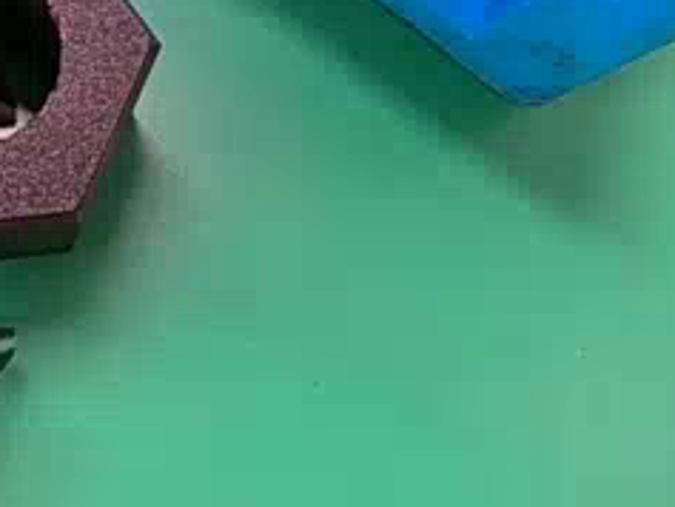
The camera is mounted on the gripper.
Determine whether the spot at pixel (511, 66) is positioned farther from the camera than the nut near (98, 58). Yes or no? Yes
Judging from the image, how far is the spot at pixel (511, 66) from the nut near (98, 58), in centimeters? ~15.9 cm
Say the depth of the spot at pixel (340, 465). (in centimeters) ~20.7 cm
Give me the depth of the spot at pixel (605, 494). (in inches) ~10.0 in
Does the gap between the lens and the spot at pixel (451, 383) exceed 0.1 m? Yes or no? Yes
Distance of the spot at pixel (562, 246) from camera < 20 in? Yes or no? Yes
